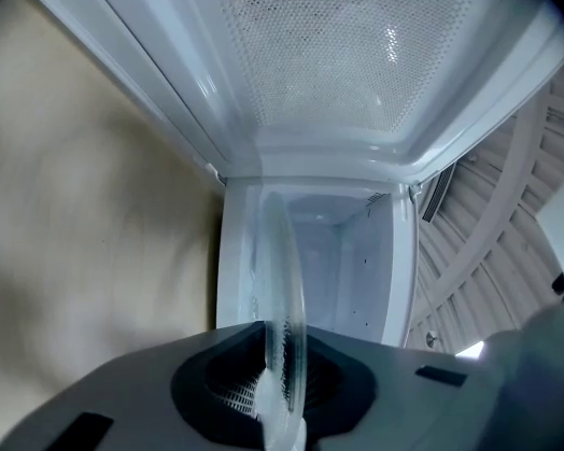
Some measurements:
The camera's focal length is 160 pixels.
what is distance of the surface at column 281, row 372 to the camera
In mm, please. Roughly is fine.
79
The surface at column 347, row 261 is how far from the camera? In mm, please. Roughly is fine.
367
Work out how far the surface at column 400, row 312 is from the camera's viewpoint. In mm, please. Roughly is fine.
154
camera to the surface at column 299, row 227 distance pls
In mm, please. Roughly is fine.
429
